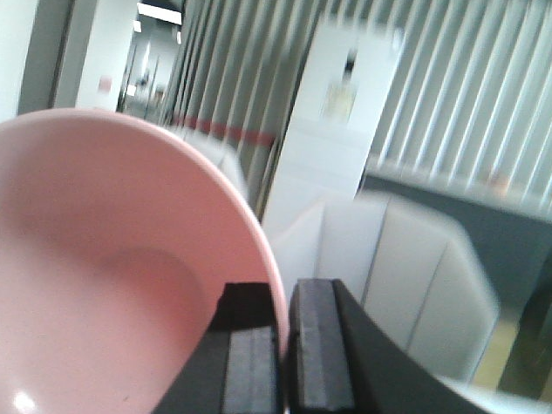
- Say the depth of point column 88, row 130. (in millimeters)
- 120 mm
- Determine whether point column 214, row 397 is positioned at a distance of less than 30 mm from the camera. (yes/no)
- No
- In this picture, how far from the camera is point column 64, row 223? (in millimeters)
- 151 mm
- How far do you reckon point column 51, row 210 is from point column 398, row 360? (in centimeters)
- 12.2 cm
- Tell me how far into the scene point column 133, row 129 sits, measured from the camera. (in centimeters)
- 11.7 cm
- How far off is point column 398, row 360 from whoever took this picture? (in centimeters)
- 7.9 cm
